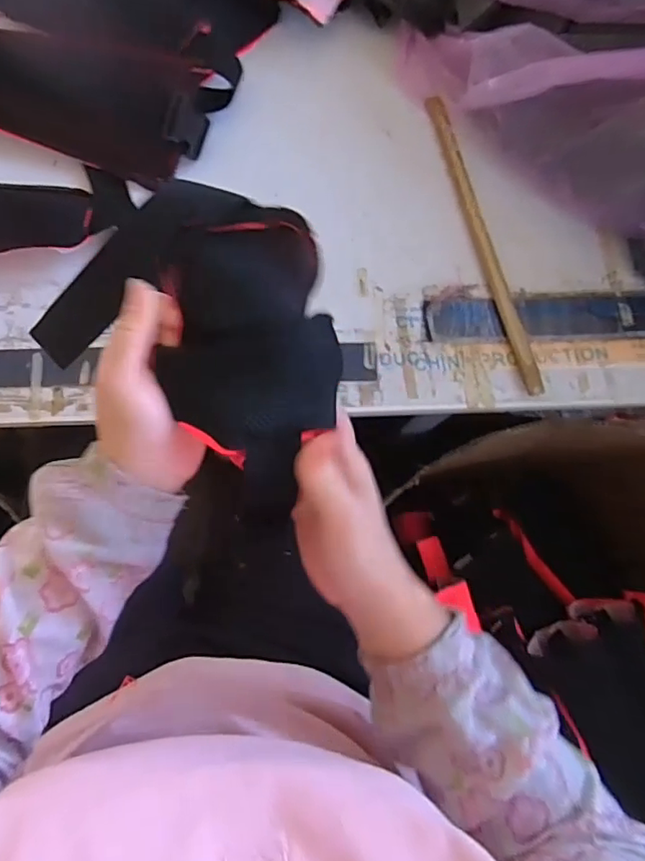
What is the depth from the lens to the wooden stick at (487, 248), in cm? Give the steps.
Opposite edges: (431, 98), (537, 395)
Physical size across the view ≈ 31.9 cm
Size in the image = √((537 - 431)² + (395 - 98)²) = 315 px
Focal length ≈ 560 px
Depth = focal length · physical size / size in the image = 560 · 31.9 / 315 = 56.7 cm
